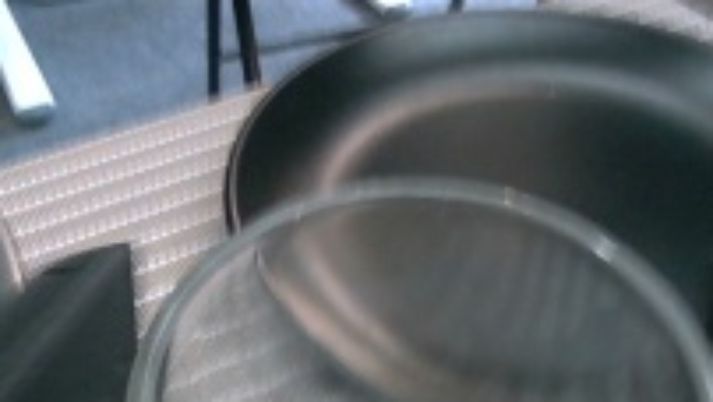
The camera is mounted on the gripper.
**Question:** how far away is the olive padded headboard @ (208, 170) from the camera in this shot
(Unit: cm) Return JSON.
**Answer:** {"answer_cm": null}

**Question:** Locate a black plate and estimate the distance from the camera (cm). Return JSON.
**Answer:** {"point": [587, 149], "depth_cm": 27.9}

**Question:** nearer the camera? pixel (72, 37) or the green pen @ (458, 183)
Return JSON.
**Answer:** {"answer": null}

